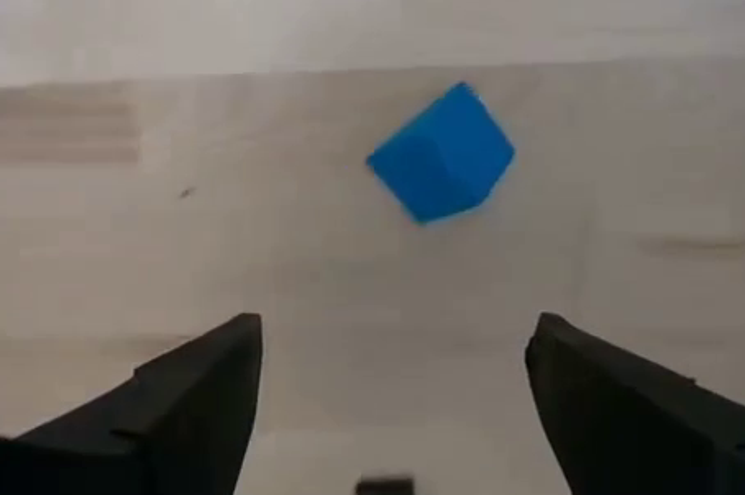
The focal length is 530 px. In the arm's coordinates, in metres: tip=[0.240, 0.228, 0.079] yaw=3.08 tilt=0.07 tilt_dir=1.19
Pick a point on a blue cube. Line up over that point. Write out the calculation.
Blue cube: at (442, 151)
Going straight down, the gripper lands at: (384, 198)
Gap right in the image: about 0.018 m
Gap up in the image: about 0.017 m
Image right, in the arm's axes = (cos(yaw), sin(yaw)) = (cos(3.08), sin(3.08)) = (-0.998, 0.062)
Image up, in the arm's axes = (-sin(yaw), cos(yaw)) = (-0.062, -0.998)
Move = gap right * image right + gap up * image up = 0.018 * (-0.998, 0.062) + 0.017 * (-0.062, -0.998) = (-0.019, -0.016) m
Goal = tip + move = (0.240, 0.228) + (-0.019, -0.016) = (0.221, 0.212) m
Distance to move = sqrt((-0.019)^2 + (-0.016)^2) = 0.025 m
Lined up already (within 0.02 m)? 0.025 >= 0.02, so no
